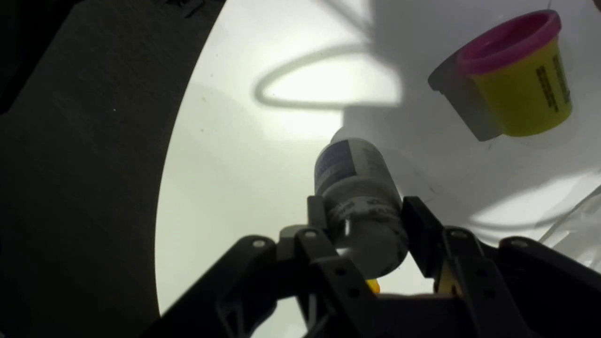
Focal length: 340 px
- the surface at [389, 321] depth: 3.1 inches
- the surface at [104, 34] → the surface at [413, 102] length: 42.9 inches
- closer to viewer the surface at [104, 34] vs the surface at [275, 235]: the surface at [275, 235]
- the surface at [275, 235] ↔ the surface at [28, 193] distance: 55.3 inches
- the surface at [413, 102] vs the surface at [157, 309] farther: the surface at [157, 309]
